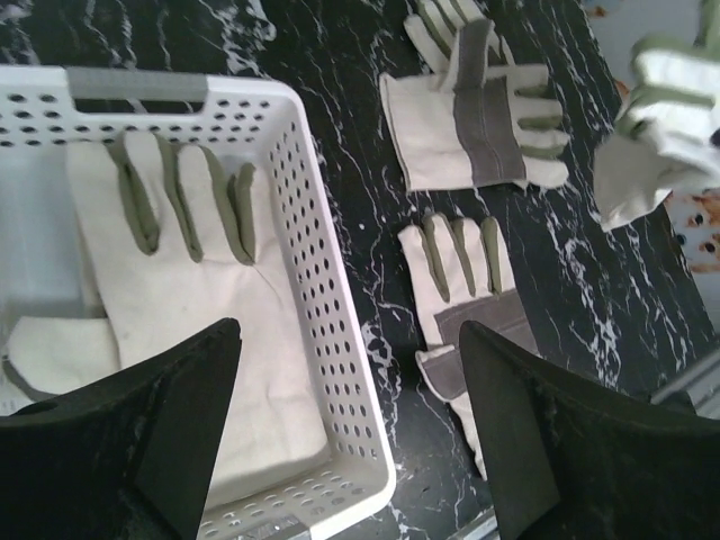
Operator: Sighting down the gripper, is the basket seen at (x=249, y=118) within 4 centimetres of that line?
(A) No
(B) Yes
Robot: A
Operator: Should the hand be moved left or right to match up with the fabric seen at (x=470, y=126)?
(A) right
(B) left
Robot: A
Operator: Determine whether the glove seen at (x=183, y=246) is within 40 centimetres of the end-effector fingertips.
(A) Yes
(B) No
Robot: A
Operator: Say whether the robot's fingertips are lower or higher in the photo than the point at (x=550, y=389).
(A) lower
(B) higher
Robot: B
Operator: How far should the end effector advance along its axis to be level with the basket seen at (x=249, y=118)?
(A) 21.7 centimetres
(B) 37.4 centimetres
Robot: A
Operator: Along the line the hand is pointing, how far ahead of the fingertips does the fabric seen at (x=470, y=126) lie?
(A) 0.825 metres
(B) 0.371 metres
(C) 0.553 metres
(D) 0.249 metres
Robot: B
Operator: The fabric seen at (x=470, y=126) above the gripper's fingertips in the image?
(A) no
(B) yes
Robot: B
